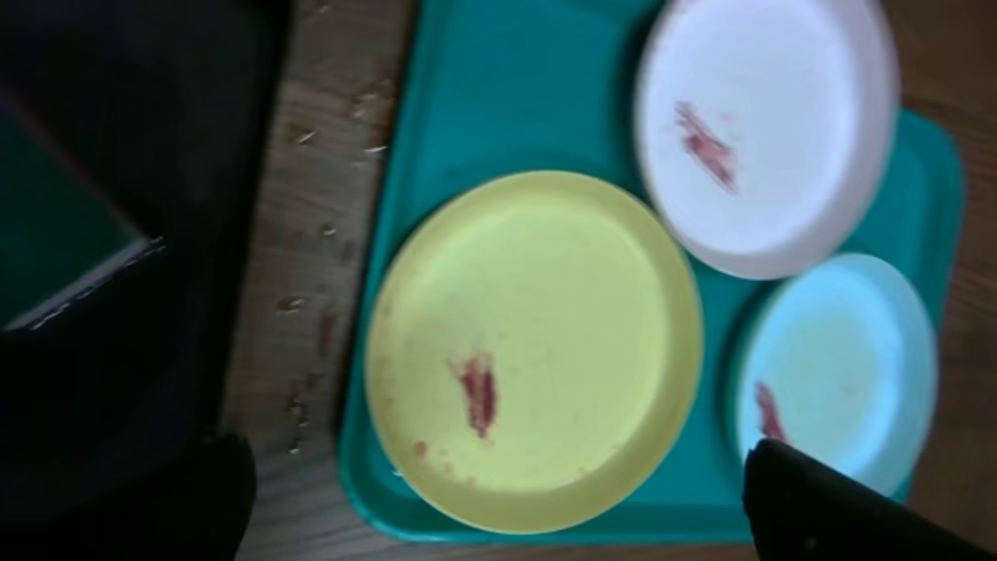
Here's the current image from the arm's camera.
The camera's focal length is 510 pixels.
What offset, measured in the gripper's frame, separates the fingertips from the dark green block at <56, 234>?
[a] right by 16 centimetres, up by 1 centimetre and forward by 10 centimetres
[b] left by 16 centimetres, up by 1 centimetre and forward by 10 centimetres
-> b
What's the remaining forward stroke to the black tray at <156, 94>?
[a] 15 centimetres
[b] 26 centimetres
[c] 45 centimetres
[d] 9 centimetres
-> a
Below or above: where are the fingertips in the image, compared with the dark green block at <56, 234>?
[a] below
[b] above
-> a
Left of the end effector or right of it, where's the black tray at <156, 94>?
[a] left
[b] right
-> a
